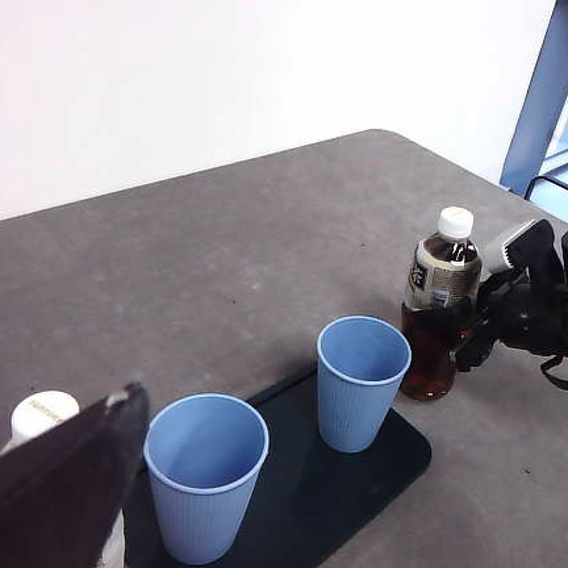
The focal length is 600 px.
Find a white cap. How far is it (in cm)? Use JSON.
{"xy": [456, 220], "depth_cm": 54.5}
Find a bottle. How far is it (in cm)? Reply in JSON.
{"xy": [445, 272], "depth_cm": 54.9}
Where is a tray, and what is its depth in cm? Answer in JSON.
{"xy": [316, 495], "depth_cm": 52.1}
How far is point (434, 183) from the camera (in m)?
1.089
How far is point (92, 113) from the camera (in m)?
0.779
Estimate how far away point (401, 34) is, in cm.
117.2
